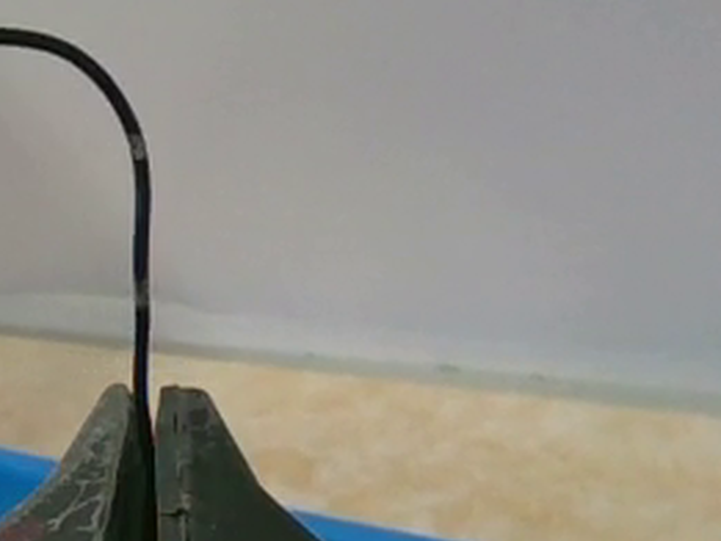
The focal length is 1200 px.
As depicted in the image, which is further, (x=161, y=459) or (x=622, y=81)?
(x=622, y=81)

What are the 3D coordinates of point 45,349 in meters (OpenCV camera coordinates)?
(-0.230, 0.057, 0.849)

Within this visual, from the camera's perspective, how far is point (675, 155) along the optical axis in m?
0.600

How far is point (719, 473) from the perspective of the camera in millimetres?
612

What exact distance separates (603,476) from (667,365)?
8.3cm

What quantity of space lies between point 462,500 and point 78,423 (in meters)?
0.272

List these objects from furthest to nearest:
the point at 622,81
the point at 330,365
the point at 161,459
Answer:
the point at 330,365
the point at 622,81
the point at 161,459

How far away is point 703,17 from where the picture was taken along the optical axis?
1.803 feet

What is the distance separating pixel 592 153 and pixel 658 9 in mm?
87

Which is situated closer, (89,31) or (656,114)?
(656,114)

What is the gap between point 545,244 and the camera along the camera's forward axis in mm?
666

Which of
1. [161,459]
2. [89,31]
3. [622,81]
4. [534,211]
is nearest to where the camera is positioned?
[161,459]

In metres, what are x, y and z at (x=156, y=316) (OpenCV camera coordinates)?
(-0.147, 0.032, 0.840)

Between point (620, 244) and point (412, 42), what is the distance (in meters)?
0.151

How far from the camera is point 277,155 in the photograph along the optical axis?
705mm

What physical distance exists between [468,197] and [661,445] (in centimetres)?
16.3

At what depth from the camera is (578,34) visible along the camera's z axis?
0.579 meters

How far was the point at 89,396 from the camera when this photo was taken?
2.589ft

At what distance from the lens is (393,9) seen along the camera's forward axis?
60.9 cm

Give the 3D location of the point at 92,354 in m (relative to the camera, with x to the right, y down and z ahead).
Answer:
(-0.190, 0.059, 0.828)

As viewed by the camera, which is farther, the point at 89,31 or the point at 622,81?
the point at 89,31

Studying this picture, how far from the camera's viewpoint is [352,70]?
64.4 centimetres

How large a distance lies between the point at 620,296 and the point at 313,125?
0.191 meters
